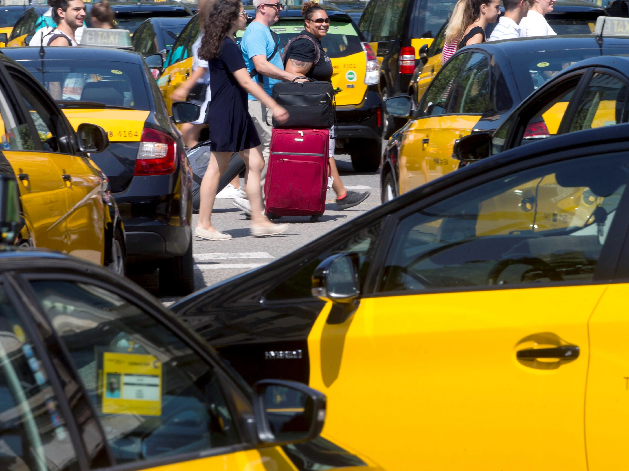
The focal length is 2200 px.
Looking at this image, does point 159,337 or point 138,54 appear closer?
point 159,337

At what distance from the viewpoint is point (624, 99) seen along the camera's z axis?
8845mm

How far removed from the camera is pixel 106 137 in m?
12.0

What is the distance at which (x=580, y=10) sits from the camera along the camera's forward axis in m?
24.9

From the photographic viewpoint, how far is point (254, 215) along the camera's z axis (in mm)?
18247

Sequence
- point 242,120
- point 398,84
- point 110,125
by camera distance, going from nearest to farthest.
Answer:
point 110,125
point 242,120
point 398,84

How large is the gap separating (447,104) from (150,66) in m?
12.2

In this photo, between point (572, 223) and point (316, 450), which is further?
point (572, 223)

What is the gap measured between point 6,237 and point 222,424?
1.92 feet

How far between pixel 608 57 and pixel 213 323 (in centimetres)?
292

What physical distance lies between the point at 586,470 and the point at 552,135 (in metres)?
5.12

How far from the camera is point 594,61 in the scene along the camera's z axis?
31.7 feet

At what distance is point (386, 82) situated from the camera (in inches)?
1259

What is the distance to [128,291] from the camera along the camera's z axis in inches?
172

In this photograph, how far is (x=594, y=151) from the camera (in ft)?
20.5

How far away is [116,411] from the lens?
13.4 feet

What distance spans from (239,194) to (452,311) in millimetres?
15488

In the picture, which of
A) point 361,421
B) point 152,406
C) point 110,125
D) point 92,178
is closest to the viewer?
point 152,406

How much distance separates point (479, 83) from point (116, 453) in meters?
10.3

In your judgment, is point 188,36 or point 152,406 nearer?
point 152,406

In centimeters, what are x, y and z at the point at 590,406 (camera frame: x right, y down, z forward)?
(72, 45, 573)

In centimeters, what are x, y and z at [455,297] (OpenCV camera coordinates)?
(40, 18, 629)

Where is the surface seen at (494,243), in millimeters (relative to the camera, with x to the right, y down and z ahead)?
(534, 25, 6512)
